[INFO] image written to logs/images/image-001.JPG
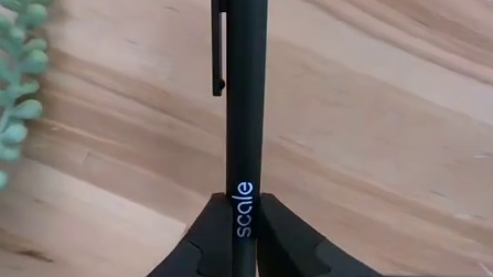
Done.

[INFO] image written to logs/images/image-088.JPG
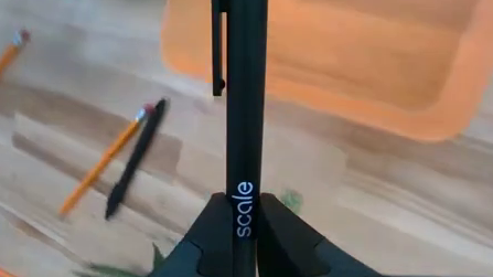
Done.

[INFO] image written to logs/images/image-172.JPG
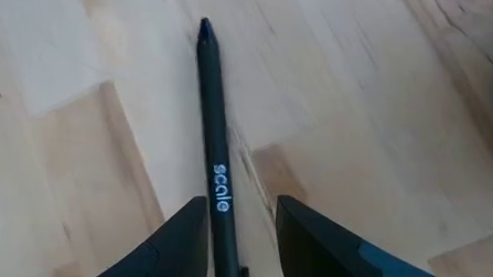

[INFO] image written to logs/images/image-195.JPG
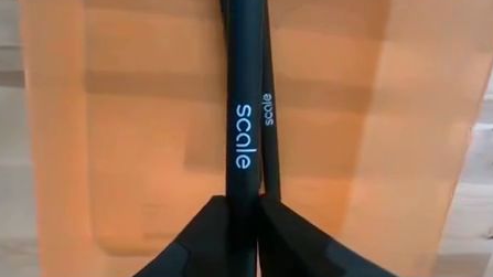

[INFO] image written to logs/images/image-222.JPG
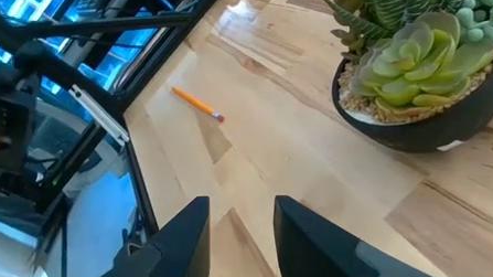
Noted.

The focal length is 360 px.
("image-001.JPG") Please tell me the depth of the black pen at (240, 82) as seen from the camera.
It's about 8.7 cm away.

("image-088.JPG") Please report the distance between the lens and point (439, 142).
Maybe 25.3 cm.

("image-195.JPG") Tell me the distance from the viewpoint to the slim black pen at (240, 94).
It's about 9.3 cm away.

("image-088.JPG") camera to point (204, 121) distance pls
30.6 cm, roughly.

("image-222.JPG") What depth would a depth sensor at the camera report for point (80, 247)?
About 246.5 cm from the camera.

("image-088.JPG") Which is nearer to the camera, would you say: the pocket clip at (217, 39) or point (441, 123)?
the pocket clip at (217, 39)

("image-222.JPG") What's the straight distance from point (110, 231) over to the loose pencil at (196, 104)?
208.6 cm or so.

